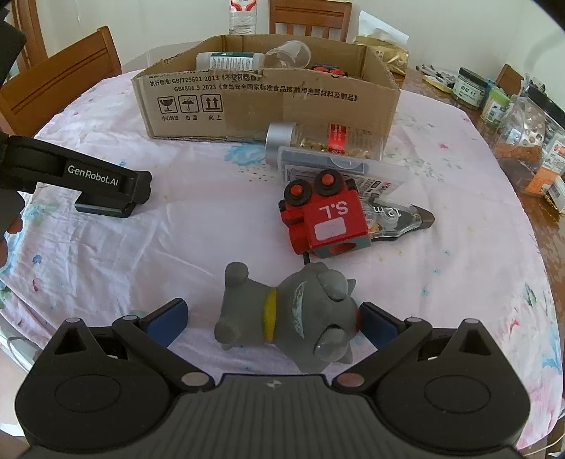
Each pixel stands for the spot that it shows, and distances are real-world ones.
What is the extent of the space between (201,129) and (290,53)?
17.5cm

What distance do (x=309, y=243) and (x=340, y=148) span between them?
8.3 cm

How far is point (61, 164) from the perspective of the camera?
0.091 meters

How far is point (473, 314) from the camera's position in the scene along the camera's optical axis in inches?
5.74

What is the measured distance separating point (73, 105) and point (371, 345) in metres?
0.597

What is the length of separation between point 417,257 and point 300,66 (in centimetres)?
28.8

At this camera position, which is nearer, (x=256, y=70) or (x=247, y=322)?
(x=247, y=322)

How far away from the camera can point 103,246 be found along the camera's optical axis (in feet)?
0.565

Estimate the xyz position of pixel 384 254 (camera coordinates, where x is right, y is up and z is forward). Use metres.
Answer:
(0.078, -0.009, 0.175)

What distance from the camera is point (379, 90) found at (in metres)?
0.173

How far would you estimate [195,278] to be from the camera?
16.2 cm

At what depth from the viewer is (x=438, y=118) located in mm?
322

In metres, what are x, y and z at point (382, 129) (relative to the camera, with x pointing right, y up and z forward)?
(0.095, 0.098, 0.201)

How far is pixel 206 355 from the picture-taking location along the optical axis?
13.4cm

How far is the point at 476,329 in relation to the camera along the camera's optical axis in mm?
68

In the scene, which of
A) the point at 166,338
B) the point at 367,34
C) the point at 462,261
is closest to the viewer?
the point at 166,338

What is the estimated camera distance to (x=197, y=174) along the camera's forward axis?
0.219 meters

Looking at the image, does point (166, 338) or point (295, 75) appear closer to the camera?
point (166, 338)

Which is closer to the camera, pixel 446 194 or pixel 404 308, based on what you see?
pixel 404 308

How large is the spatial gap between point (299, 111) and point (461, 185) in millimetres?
189

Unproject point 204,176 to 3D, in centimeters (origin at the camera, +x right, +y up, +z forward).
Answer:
(-6.0, 5.6, 21.7)

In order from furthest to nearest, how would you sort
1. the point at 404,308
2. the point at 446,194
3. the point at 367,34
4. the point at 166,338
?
the point at 367,34, the point at 446,194, the point at 404,308, the point at 166,338

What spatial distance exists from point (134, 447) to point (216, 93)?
24.2cm
